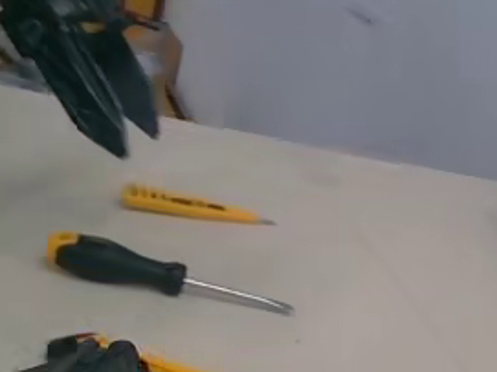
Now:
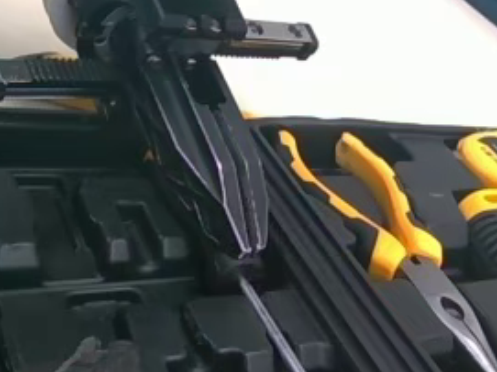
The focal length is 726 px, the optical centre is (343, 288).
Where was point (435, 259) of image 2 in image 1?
out of view
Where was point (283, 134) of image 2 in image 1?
out of view
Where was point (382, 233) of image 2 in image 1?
out of view
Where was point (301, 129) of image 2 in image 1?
out of view
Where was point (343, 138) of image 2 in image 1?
out of view
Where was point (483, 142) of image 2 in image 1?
out of view
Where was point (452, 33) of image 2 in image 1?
out of view
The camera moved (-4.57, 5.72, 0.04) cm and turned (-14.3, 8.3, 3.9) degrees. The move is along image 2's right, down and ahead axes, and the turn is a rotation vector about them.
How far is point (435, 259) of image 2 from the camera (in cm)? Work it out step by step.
In image 1: out of view, so can't triangulate
Depth by eye ≈ 28.8 cm
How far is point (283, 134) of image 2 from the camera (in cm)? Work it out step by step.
In image 1: out of view, so can't triangulate
Depth by eye ≈ 31.9 cm
